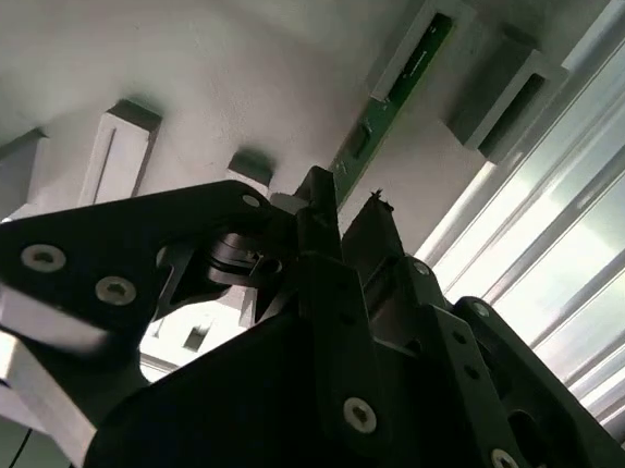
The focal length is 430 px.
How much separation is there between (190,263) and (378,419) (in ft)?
0.19

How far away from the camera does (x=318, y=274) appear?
0.09 meters

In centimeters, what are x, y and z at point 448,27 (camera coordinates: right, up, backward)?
(3.9, 6.0, -12.3)

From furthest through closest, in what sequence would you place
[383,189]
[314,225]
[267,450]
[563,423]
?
[383,189]
[314,225]
[563,423]
[267,450]

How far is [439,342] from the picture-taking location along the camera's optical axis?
0.286 ft

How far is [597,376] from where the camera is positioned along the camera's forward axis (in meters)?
0.24

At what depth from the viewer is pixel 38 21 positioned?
0.14 metres

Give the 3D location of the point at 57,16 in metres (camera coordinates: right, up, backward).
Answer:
(-0.087, 0.074, -0.144)

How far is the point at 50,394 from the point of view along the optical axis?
64mm

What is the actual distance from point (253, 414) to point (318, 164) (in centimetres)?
11.9

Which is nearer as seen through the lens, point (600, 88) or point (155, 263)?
point (155, 263)

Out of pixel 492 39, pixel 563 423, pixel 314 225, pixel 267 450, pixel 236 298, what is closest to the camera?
pixel 267 450

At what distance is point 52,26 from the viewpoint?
14.6 centimetres

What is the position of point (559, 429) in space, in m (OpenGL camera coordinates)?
(0.050, -0.040, -0.088)

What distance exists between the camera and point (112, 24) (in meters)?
0.14

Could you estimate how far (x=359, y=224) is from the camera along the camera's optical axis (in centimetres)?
14.7

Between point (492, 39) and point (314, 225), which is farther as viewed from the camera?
point (492, 39)

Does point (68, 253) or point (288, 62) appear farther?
point (288, 62)

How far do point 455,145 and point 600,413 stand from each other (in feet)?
0.69

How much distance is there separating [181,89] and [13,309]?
112 mm

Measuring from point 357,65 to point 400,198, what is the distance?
0.06 meters

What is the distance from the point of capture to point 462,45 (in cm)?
14.6
